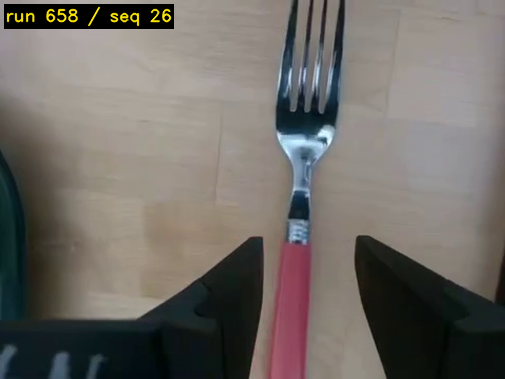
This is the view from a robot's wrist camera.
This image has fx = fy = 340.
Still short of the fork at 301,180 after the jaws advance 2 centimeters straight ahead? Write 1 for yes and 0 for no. 1
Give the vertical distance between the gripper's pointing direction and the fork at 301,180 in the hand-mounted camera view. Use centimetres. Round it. up by 1
